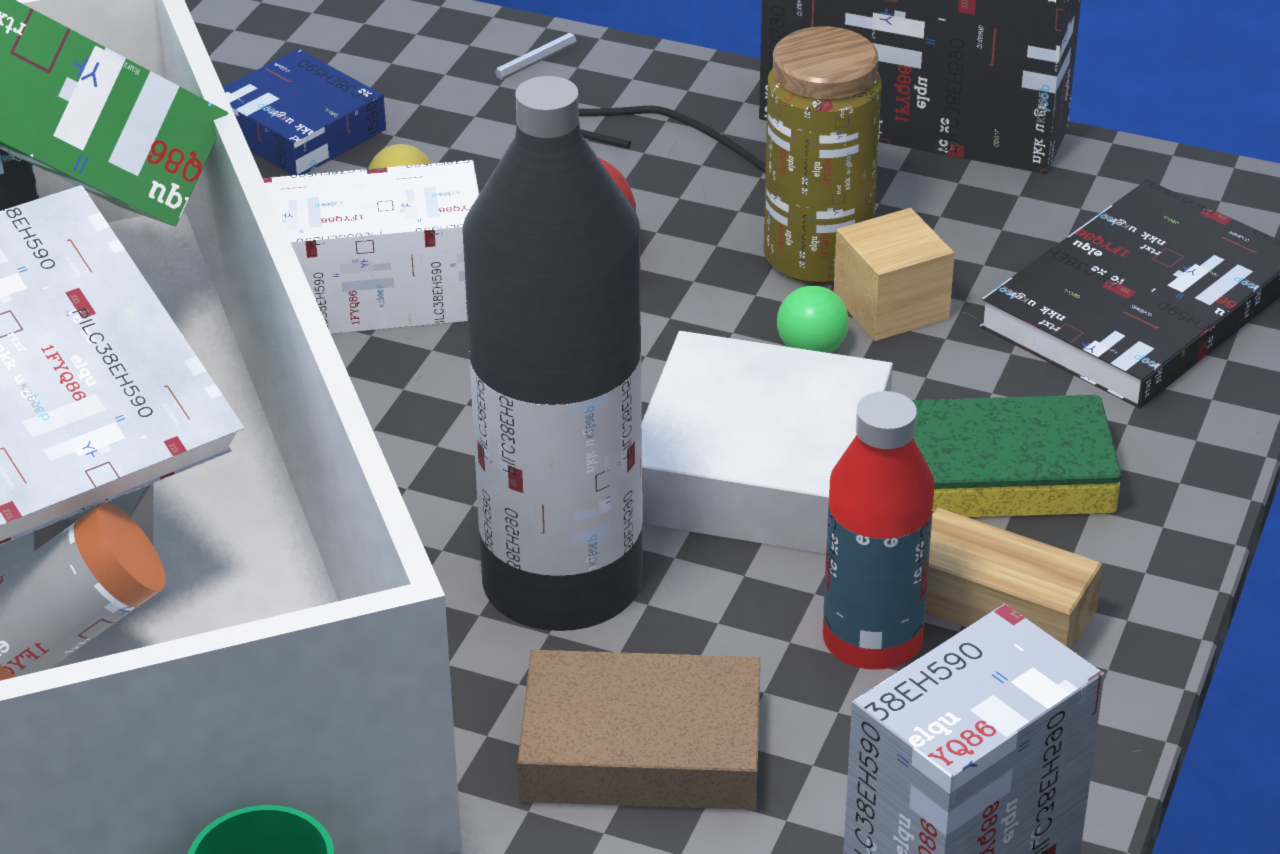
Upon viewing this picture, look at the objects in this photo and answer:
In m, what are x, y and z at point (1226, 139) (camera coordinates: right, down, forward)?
(0.704, -0.345, 3.426)

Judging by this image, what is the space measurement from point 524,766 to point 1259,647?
1.482 m

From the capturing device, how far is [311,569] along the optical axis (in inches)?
61.49

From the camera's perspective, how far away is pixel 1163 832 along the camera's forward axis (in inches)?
100.73

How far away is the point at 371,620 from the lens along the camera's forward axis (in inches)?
50.88

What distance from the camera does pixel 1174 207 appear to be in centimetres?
179.2

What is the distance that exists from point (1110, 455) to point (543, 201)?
399 millimetres

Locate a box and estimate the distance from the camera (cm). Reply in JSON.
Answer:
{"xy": [640, 730], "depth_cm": 142.8}

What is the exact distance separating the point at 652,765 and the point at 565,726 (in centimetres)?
5.1

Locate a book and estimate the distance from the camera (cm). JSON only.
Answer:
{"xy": [1138, 293], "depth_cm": 172.2}

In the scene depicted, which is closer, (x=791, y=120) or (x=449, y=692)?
(x=449, y=692)

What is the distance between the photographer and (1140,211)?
1.789 metres

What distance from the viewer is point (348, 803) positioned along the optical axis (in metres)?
1.359

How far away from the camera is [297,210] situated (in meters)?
1.708

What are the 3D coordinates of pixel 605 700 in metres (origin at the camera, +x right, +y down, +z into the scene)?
(-0.017, 0.138, 1.445)

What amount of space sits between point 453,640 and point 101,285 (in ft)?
0.863

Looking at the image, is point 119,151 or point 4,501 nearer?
point 4,501

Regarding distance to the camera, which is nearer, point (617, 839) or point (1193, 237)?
point (617, 839)

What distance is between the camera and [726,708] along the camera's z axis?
1440 mm
